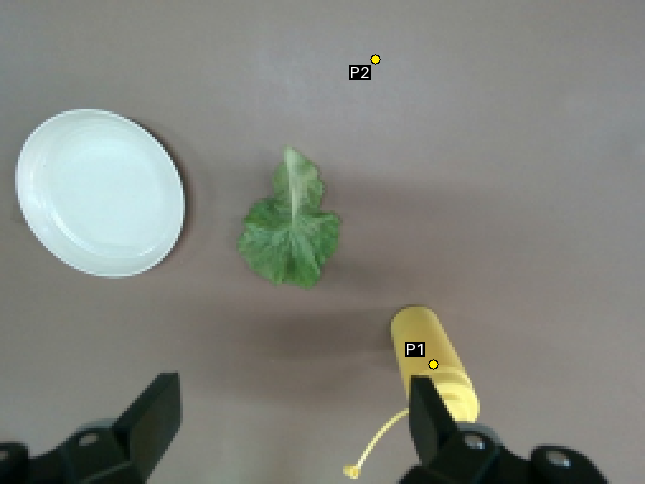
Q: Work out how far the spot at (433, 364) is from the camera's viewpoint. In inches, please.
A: roughly 14.7 inches
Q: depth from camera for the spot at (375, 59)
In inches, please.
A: roughly 16.8 inches
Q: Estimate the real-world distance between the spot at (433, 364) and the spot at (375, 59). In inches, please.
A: roughly 12.9 inches
